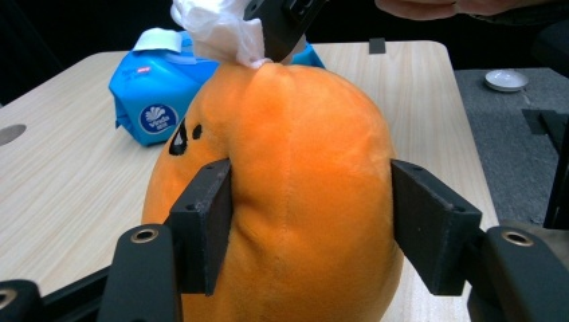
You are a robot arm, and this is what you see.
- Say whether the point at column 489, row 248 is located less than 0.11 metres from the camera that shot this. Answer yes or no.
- Yes.
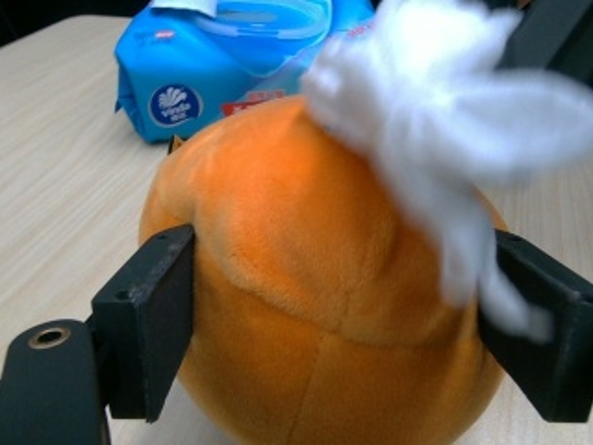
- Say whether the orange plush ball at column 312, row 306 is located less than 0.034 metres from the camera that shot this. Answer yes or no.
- No.
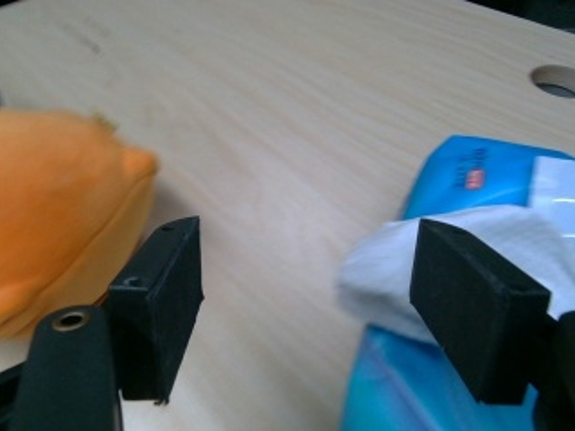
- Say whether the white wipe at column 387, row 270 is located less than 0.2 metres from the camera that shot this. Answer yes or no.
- Yes.
